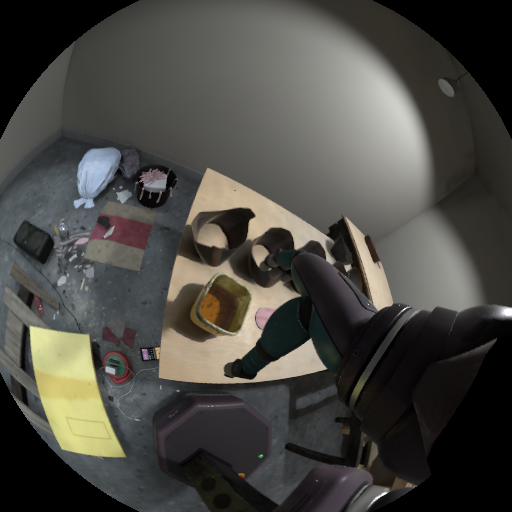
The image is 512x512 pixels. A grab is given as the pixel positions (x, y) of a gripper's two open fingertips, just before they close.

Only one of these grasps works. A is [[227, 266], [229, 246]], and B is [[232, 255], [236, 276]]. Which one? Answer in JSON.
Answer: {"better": "A", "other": "finger_hits_object"}

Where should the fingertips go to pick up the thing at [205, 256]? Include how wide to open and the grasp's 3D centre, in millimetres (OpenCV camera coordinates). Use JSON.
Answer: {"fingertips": [[223, 246], [223, 268]], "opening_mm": 57, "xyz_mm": [-73, 2, 378]}

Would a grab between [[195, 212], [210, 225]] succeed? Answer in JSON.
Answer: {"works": true}

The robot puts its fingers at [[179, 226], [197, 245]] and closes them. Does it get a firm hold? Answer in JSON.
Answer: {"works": false, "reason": "blocked"}

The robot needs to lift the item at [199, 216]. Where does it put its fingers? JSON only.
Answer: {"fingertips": [[200, 211], [204, 230]]}

